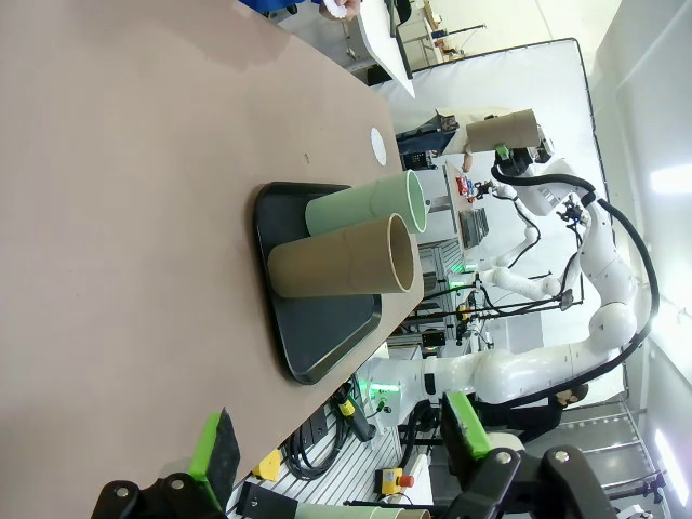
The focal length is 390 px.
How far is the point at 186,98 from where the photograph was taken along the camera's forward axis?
0.362m

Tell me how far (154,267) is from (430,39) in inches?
106.70

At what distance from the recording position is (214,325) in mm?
370

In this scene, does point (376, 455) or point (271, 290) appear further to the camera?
point (376, 455)

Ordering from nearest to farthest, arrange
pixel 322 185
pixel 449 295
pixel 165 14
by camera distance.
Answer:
pixel 165 14 → pixel 322 185 → pixel 449 295

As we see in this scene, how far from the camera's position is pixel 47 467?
186 millimetres

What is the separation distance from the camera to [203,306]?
360 mm

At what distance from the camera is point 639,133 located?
101.71 inches

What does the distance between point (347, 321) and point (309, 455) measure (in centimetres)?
31.3

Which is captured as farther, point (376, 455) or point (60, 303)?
point (376, 455)

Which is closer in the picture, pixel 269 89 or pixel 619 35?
pixel 269 89

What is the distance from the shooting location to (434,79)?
2.408 meters

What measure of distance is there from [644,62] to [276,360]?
143.36 inches

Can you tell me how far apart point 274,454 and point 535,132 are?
0.829 m

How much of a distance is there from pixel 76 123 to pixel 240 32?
1.016 feet

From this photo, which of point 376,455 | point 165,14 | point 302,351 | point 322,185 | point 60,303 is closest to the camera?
point 60,303

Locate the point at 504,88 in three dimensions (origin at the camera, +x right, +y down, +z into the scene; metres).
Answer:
(1.133, -1.234, 2.343)

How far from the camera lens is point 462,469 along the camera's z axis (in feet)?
0.358

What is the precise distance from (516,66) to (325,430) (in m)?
2.538

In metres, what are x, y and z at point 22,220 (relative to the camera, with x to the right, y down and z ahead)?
(-0.214, -0.032, 0.202)

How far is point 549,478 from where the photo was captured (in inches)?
3.51

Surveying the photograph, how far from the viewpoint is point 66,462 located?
20.2cm

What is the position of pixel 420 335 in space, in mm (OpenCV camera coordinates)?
(513, 431, 2437)
